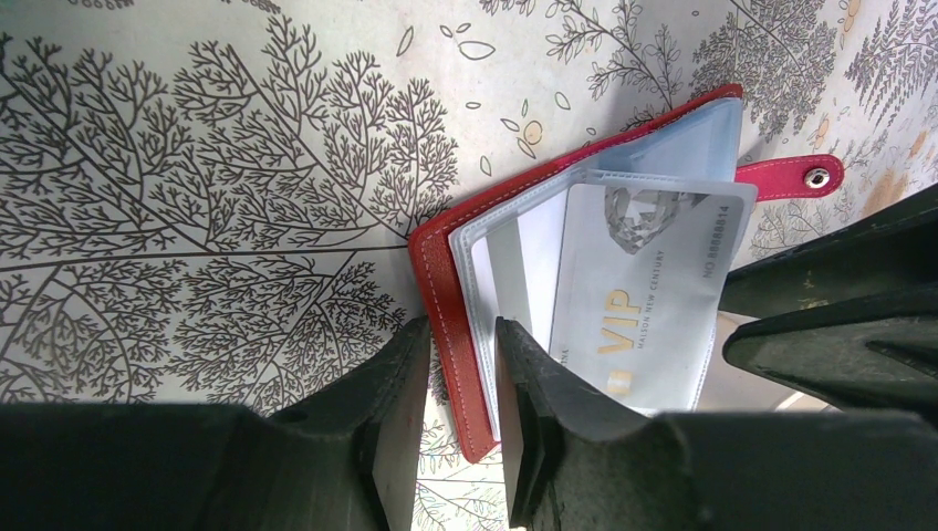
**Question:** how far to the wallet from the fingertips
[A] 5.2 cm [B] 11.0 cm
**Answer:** [B]

